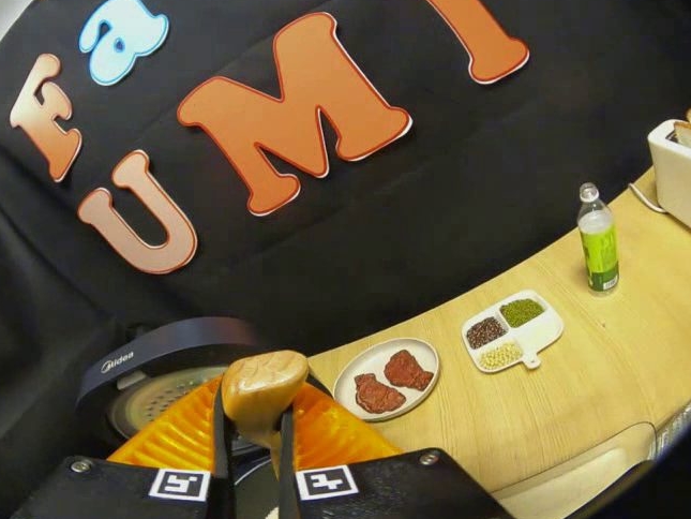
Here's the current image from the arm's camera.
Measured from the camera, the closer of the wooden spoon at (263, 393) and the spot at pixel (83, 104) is the wooden spoon at (263, 393).
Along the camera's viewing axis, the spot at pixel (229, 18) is forty-seven centimetres out.
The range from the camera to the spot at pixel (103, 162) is sixty-two centimetres.
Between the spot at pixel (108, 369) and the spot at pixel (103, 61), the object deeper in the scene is the spot at pixel (103, 61).
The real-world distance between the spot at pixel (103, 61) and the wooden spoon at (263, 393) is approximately eighty-two centimetres.
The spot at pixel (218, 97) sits fifty-five centimetres from the camera.
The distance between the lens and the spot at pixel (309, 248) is seventy-two centimetres.
